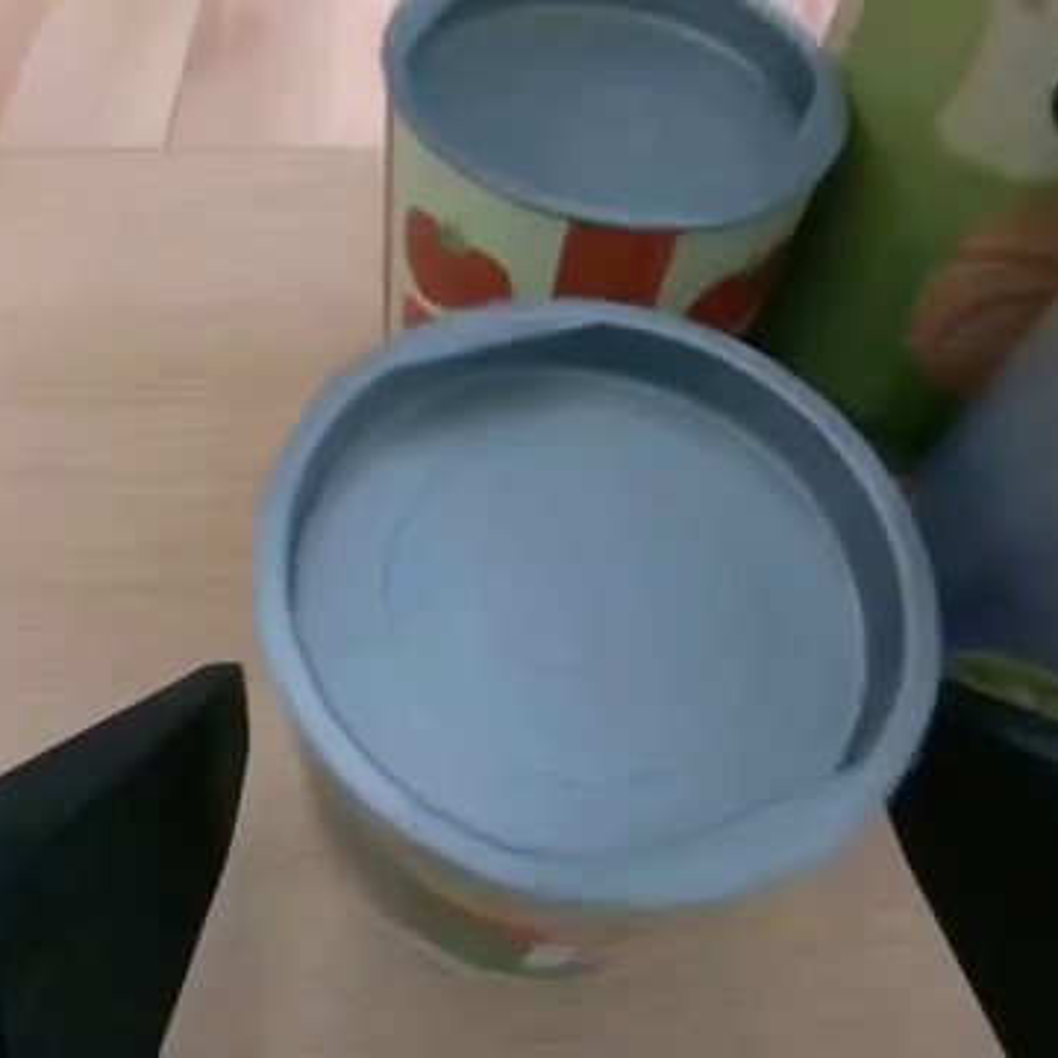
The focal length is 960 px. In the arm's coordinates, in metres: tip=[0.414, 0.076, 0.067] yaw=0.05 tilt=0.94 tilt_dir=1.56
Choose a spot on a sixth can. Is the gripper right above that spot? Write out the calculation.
Sixth can: pixel (592, 633)
Going straight down, the gripper lands at: (573, 695)
Error right in the image ≈ -0.002 m
Error up in the image ≈ -0.005 m (as if seen from straight overhead; perspective puts the point's pixel above the landing spot)
Image right, in the arm's axes = (cos(yaw), sin(yaw)) = (cos(0.05), sin(0.05)) = (0.999, 0.050)
Image up, in the arm's axes = (-sin(yaw), cos(yaw)) = (-0.050, 0.999)
Move = error right · image right + error up · image up = -0.002 · (0.999, 0.050) + (-0.005) · (-0.050, 0.999) = (-0.002, -0.005) m
Goal = tip + move = (0.414, 0.076) + (-0.002, -0.005) = (0.412, 0.071) m
Distance to move = √((-0.002)² + (-0.005)²) = 0.005 m
Lined up (within 0.02 m)? 0.005 < 0.02, so yes
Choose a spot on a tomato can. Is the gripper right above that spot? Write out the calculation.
Tomato can: pixel (606, 148)
Going straight down, the gripper lands at: (573, 695)
Error right in the image ≈ 0.006 m
Error up in the image ≈ 0.073 m
Image right, in the arm's axes = (cos(yaw), sin(yaw)) = (cos(0.05), sin(0.05)) = (0.999, 0.050)
Image up, in the arm's axes = (-sin(yaw), cos(yaw)) = (-0.050, 0.999)
Move = error right · image right + error up · image up = 0.006 · (0.999, 0.050) + 0.073 · (-0.050, 0.999) = (0.002, 0.073) m
Goal = tip + move = (0.414, 0.076) + (0.002, 0.073) = (0.416, 0.149) m
Distance to move = √(0.002² + 0.073²) = 0.073 m
Lined up (within 0.02 m)? 0.073 ≥ 0.02, so no
